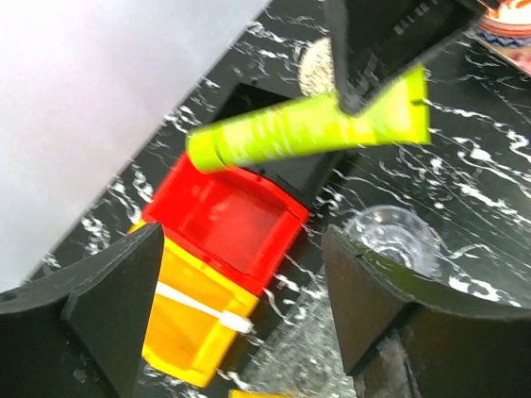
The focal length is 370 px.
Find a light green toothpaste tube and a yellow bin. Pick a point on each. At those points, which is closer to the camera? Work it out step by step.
Light green toothpaste tube: at (299, 127), depth ≈ 22.1 cm
Yellow bin: at (186, 344), depth ≈ 47.2 cm
Depths: 22.1 < 47.2
Closer: light green toothpaste tube
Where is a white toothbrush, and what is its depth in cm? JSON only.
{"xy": [232, 321], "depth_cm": 41.0}
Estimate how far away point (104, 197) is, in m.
0.637
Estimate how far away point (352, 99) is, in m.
0.198
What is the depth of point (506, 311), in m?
0.065
